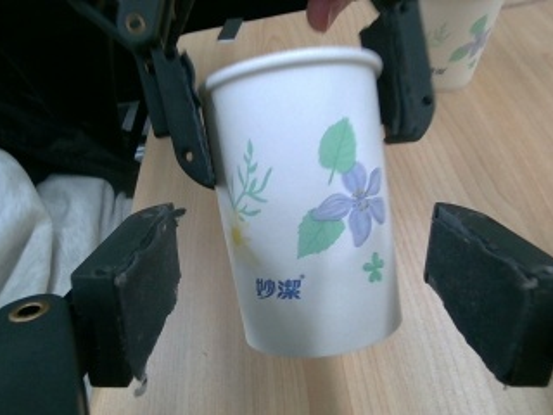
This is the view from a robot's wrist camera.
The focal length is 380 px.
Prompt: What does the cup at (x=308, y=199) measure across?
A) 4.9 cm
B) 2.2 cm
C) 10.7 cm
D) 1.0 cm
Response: A)

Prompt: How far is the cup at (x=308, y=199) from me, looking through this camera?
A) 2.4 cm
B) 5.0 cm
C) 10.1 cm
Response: C)

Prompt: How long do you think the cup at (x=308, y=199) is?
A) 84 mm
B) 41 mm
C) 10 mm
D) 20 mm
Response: A)

